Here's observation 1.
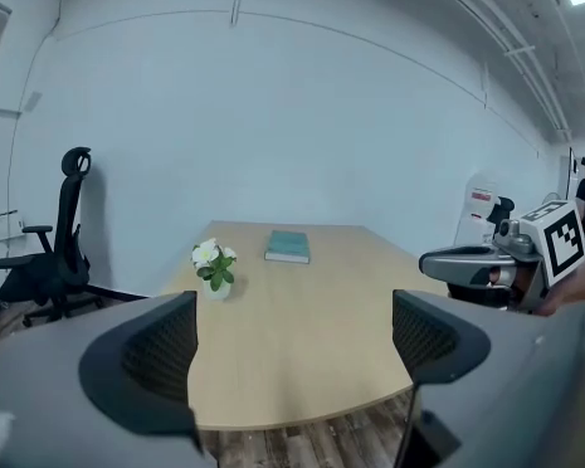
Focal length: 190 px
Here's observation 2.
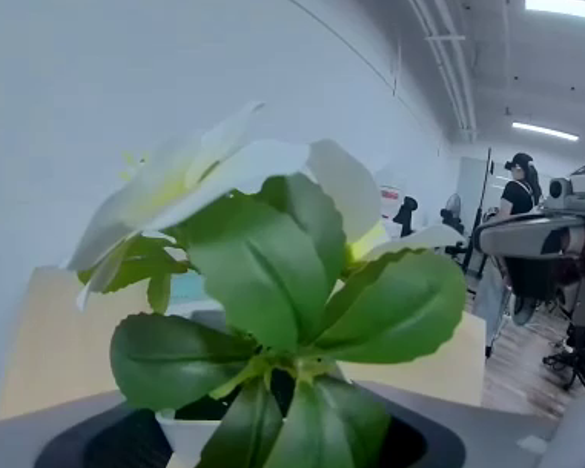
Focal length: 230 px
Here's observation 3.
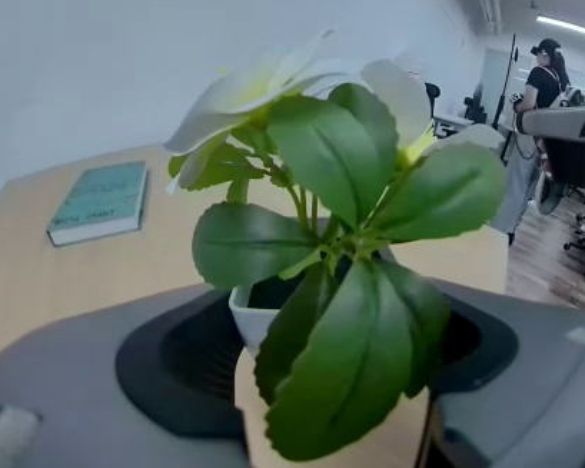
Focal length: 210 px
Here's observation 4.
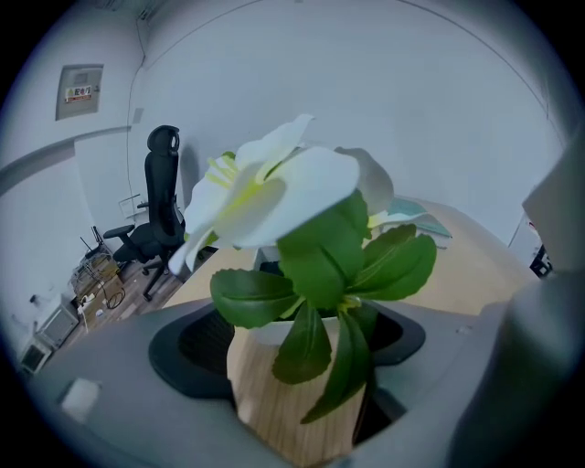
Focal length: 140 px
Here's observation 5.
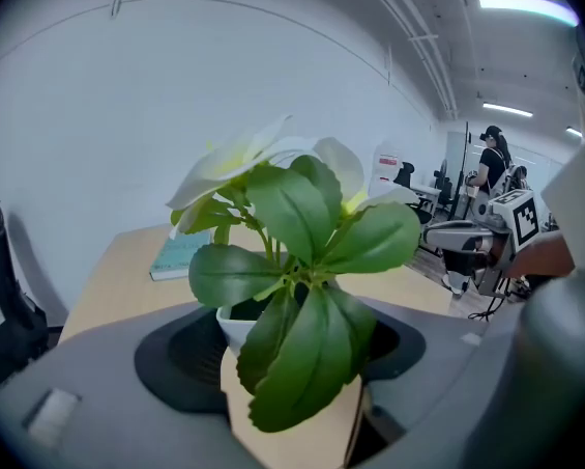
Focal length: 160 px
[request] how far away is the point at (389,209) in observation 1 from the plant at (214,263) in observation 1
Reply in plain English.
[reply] I'd say 1.308 m.
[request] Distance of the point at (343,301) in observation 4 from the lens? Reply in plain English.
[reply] Maybe 0.069 m.
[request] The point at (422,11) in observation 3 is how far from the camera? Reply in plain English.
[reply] That's 1.077 m.
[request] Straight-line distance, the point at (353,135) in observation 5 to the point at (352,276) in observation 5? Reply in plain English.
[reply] Just about 1.359 m.
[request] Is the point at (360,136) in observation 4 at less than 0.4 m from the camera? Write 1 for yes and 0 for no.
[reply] 0
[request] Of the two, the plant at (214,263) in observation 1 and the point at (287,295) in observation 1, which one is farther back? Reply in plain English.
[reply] The farther one is the point at (287,295) in observation 1.
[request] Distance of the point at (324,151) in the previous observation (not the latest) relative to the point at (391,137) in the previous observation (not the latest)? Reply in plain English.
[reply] Straight line: 0.795 m.
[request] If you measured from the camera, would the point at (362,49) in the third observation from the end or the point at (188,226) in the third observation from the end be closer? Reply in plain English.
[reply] Pretty sure it's the point at (188,226) in the third observation from the end.
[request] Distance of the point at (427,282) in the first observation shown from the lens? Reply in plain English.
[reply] I'd estimate 0.597 m.
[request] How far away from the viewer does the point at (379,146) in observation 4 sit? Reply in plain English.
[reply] 0.559 m, roughly.
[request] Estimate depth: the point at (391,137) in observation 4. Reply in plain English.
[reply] Roughly 0.521 m from the viewpoint.
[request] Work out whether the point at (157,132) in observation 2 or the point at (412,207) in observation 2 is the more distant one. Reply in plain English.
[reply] That's the point at (412,207) in observation 2.
